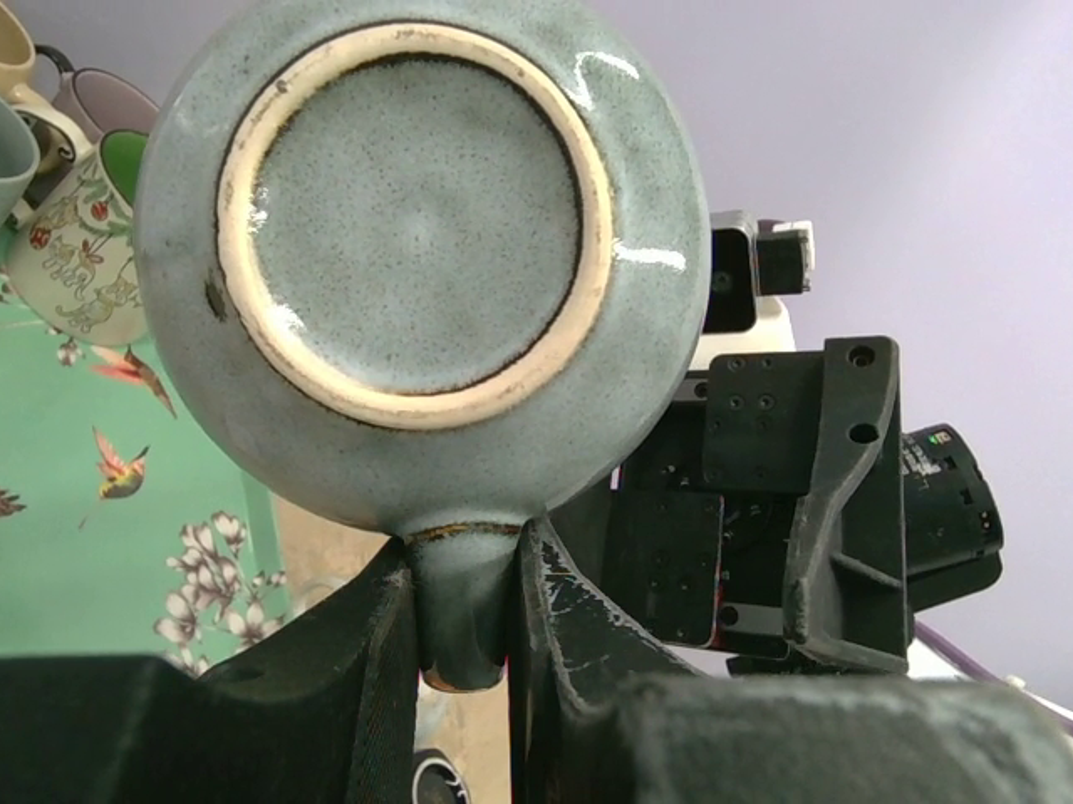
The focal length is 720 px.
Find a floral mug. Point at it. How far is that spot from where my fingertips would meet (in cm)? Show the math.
Where the fingertips would meet: at (481, 531), depth ≈ 14.8 cm
Floral mug: at (71, 250), depth ≈ 44.5 cm
Ahead = object depth − fingertip depth = 44.5 − 14.8 = 29.7 cm
Right of the fingertips ≈ -27.1 cm
Down from the fingertips ≈ -12.4 cm
Straight-line distance = √(ahead² + right² + down²) = √(29.7² + (-27.1)² + (-12.4)²) = 42.1 cm
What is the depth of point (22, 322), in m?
0.46
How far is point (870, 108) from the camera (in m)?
0.67
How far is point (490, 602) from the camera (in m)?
0.12
